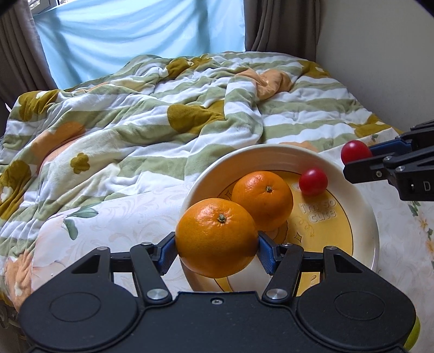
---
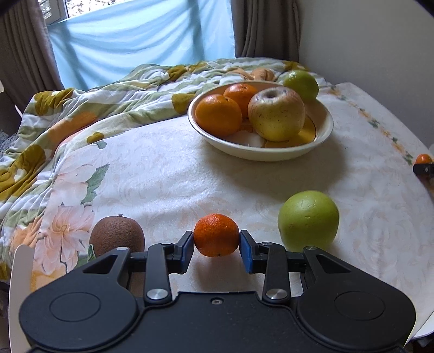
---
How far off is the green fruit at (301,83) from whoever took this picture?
9.2 inches
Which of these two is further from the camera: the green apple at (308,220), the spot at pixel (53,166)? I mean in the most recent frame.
the spot at pixel (53,166)
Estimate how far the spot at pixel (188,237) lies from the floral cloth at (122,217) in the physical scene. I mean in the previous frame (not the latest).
5.5 inches
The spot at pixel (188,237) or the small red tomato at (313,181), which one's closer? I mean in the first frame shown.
the spot at pixel (188,237)
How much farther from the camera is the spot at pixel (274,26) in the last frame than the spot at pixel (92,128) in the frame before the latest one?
16.1 inches
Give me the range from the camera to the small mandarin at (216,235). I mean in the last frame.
5.0 inches
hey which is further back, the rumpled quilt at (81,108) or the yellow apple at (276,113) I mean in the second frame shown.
the rumpled quilt
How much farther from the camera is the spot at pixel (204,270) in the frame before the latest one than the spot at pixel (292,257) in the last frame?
0.9 inches
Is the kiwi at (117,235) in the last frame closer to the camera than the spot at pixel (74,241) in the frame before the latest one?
yep
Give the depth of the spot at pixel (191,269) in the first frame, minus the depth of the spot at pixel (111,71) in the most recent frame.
-39.0 inches
